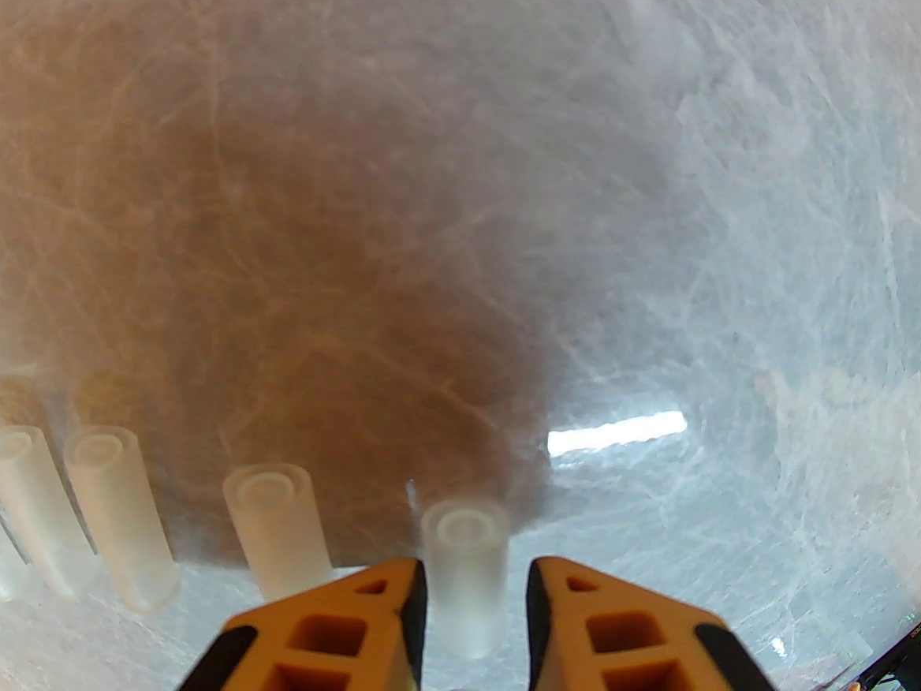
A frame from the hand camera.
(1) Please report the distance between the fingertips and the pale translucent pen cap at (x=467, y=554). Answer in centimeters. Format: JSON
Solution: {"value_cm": 0.6}
